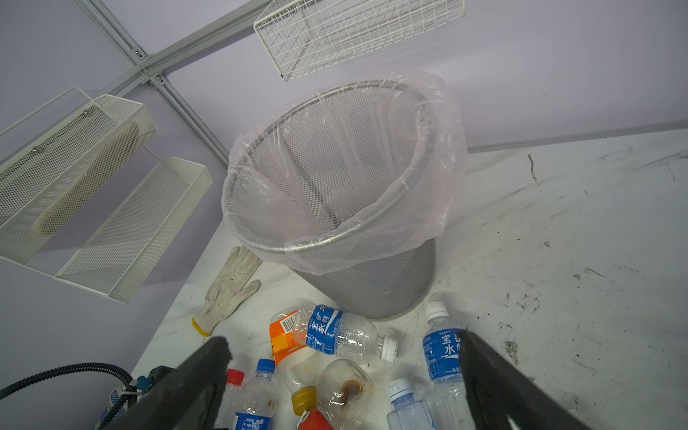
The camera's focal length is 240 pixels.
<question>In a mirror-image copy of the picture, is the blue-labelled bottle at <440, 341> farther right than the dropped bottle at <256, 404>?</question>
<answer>no</answer>
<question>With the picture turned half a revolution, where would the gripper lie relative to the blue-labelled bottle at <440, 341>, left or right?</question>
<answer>right</answer>
